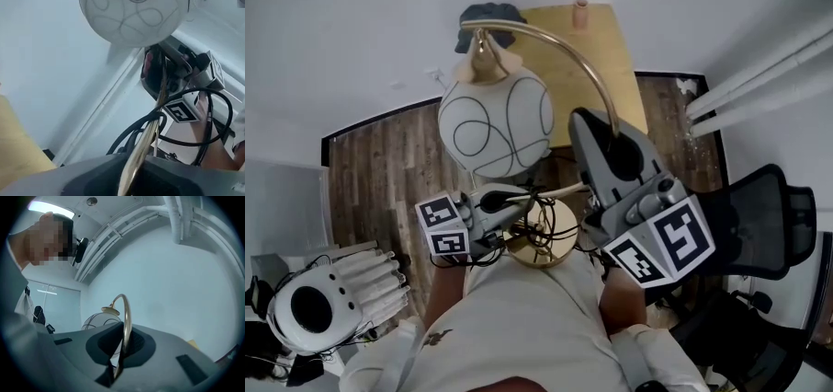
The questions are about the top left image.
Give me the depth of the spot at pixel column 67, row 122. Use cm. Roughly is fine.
148 centimeters
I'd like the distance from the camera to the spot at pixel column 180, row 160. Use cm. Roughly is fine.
180 centimeters
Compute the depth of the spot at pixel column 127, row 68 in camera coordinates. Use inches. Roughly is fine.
56 inches
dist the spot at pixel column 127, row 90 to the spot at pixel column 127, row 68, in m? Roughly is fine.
0.28 meters
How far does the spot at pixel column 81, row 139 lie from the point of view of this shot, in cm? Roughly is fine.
128 centimeters
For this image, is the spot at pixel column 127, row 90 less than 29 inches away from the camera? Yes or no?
no
